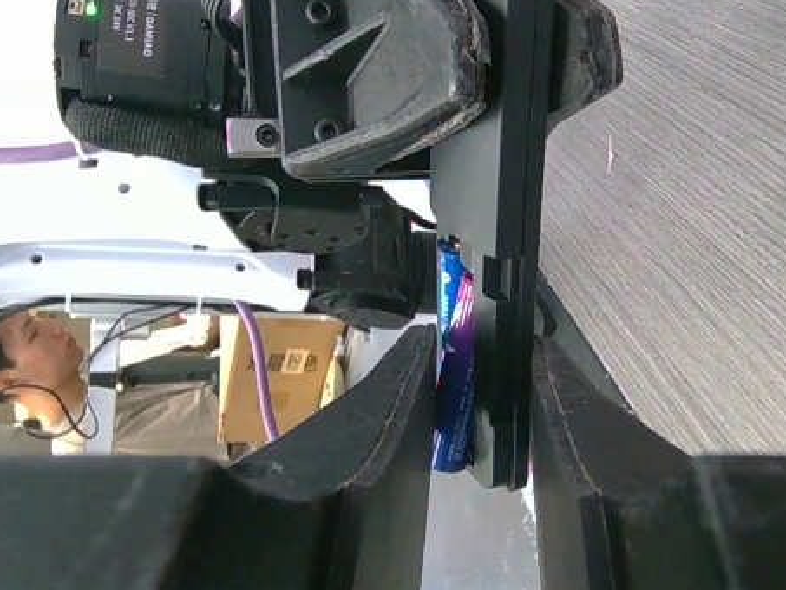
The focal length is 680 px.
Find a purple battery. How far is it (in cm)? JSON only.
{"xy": [455, 377], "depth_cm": 13.6}
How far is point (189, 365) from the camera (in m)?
1.413
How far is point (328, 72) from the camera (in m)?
0.158
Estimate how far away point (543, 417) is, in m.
0.099
